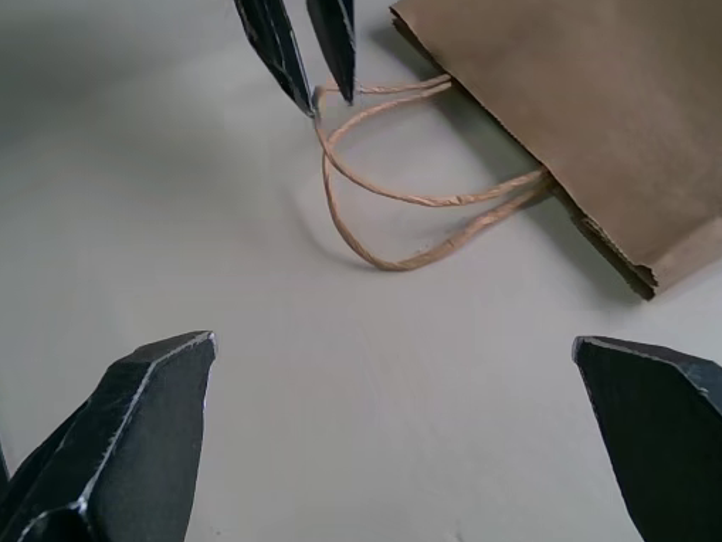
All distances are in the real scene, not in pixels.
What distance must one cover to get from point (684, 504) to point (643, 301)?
0.17m

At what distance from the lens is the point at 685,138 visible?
0.780 feet

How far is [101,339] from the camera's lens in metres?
0.21

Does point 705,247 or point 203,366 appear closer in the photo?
point 203,366

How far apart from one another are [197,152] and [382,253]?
0.323 feet

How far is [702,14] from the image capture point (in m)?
0.25

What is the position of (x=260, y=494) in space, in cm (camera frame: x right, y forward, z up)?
(-3.3, 18.1, -7.3)

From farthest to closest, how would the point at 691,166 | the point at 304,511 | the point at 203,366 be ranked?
1. the point at 691,166
2. the point at 304,511
3. the point at 203,366

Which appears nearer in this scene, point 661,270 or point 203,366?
point 203,366

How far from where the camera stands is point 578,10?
0.906 feet

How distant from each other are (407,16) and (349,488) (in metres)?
0.24

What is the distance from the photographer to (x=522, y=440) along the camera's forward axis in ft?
0.64

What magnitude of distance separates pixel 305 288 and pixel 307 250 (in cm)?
1.8

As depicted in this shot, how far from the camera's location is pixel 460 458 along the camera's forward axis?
192mm

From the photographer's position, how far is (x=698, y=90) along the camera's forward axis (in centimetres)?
24.4

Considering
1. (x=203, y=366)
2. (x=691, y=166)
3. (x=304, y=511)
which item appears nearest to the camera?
(x=203, y=366)

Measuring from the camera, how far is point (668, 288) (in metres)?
0.23

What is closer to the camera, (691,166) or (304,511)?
(304,511)

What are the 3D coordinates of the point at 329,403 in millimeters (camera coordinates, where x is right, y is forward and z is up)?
(-11, 200, -48)

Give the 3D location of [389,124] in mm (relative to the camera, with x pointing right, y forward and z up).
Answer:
(14, 271, 70)

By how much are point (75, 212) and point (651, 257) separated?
23.7 centimetres

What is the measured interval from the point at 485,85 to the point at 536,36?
36mm

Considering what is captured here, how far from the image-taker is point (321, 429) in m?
0.19
